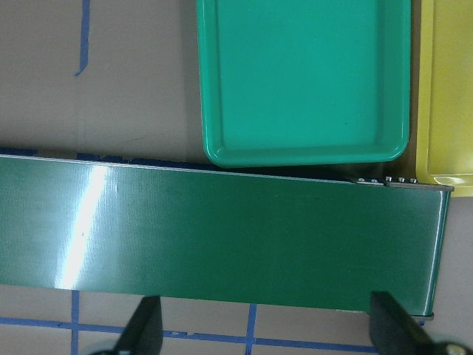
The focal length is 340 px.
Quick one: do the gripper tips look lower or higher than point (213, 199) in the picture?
lower
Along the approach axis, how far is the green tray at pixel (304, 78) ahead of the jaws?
29.1cm
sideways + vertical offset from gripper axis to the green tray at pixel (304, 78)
right by 7.1cm, up by 15.2cm
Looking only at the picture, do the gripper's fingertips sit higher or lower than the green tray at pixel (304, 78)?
lower
